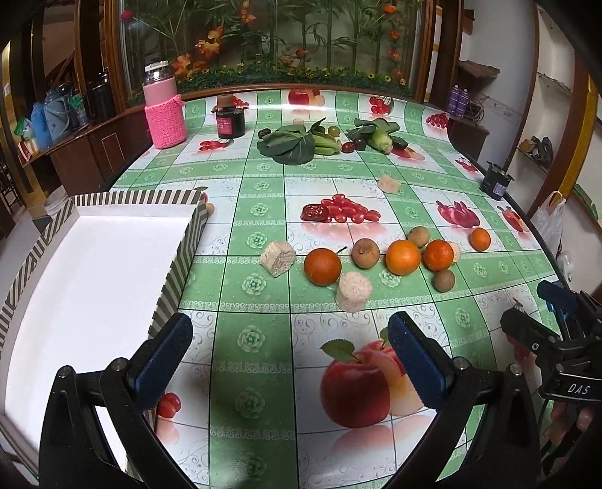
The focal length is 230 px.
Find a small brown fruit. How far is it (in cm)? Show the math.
Pixel: (364, 253)
Opposite edges: (365, 238), (365, 268)
Span in the image = 268 − 238 = 30 px
True span ≈ 2.7 cm
Distance = focal length × true span ÷ span in the image = 230 × 2.7 ÷ 30 = 20.7 cm
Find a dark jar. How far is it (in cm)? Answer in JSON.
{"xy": [228, 117], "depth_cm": 38.3}
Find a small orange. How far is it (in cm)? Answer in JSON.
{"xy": [402, 258], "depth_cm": 18.7}
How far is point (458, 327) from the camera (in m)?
0.16
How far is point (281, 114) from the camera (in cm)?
49.6
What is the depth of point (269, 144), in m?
0.37
